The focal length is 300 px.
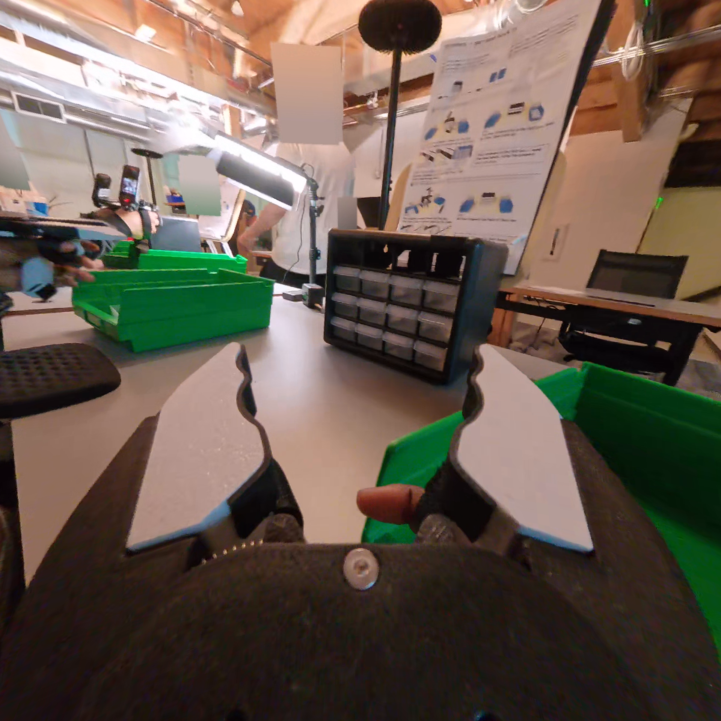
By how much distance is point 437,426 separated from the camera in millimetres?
172

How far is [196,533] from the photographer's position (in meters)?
0.06

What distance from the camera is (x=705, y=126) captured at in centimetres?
486.4

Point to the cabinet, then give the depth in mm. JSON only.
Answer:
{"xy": [394, 308], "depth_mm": 489}

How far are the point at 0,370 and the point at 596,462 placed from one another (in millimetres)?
556

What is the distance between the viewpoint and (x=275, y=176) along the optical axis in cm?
93.9

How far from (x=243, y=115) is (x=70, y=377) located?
6.35 m

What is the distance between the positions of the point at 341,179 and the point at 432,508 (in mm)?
1623

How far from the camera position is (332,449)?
0.30 metres

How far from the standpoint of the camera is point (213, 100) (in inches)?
168.69

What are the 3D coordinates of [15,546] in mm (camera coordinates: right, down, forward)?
(-237, 128, 208)

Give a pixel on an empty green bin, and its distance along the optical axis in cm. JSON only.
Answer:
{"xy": [643, 421], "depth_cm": 28.5}

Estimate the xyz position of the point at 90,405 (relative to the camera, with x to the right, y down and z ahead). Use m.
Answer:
(-0.301, 0.050, 0.337)

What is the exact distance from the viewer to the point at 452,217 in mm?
600

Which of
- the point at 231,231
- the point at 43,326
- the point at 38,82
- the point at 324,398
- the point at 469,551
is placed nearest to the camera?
the point at 469,551

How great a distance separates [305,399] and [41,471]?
0.24 meters

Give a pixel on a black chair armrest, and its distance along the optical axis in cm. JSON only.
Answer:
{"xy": [50, 374], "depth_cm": 35.8}

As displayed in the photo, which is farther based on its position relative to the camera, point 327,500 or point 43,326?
point 43,326

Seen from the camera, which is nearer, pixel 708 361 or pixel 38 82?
pixel 708 361

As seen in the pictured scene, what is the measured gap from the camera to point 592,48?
464 mm
